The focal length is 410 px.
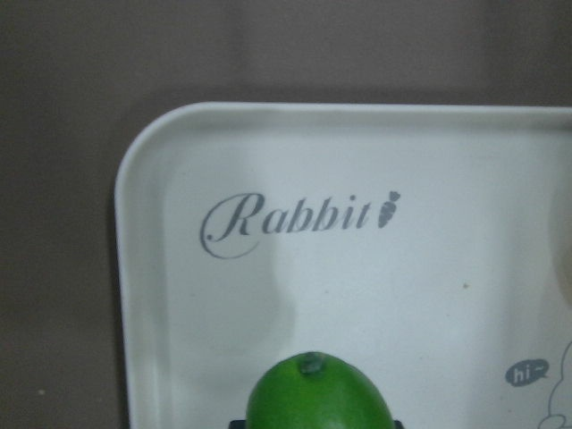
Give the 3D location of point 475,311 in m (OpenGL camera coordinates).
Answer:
(0.097, -0.049, -0.212)

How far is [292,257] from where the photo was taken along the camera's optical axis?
0.605ft

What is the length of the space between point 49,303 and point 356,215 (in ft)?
0.439

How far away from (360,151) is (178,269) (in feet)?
0.305

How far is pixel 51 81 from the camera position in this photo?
0.500 feet

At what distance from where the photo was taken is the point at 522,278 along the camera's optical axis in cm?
21.4

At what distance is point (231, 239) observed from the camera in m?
0.177

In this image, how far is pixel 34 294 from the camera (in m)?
0.167

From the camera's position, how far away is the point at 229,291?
18.1 cm

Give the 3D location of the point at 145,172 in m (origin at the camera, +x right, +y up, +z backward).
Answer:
(-0.055, 0.017, -0.163)

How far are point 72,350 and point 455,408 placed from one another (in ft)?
0.629

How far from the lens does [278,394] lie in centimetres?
12.9

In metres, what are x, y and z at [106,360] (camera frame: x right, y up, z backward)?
(-0.077, -0.062, -0.178)

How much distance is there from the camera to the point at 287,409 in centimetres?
12.3

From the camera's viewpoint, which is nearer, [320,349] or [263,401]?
[263,401]

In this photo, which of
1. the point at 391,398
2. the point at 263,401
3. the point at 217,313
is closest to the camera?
the point at 263,401

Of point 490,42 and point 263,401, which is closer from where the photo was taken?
point 263,401

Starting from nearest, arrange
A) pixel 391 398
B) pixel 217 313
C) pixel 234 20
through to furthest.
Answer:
pixel 234 20 < pixel 217 313 < pixel 391 398

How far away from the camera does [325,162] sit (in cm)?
17.9

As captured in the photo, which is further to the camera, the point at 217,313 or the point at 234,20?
the point at 217,313

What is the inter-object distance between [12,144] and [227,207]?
0.272ft

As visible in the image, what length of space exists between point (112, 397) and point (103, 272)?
0.191ft

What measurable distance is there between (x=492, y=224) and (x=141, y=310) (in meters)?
0.168
